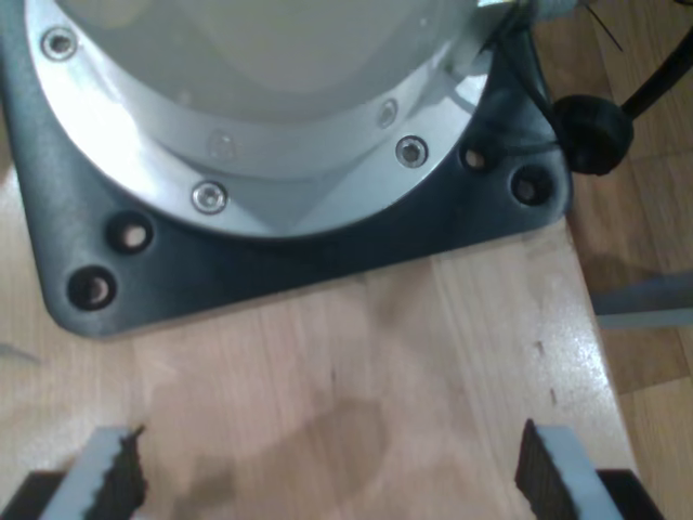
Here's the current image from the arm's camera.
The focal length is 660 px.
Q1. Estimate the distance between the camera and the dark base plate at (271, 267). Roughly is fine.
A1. 16 cm.

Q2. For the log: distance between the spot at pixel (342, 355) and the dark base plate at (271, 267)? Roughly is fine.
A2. 3 cm.

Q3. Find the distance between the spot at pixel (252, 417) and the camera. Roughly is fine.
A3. 18 cm.

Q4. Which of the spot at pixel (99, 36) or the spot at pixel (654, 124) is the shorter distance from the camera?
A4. The spot at pixel (99, 36).

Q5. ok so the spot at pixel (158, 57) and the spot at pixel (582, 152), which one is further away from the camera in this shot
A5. The spot at pixel (582, 152).

